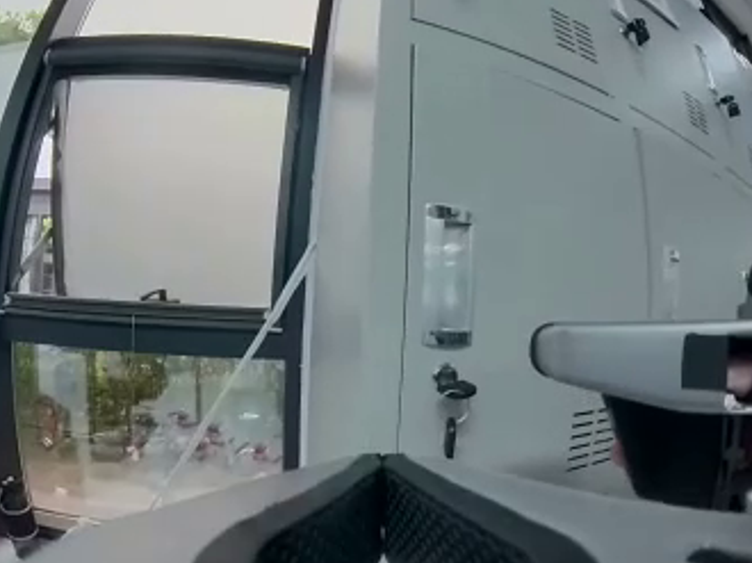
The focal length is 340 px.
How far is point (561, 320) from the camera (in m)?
0.281
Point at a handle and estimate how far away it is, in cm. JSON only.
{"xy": [447, 274], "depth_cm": 25.3}
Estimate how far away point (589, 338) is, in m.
0.124
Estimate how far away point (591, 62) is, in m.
0.322
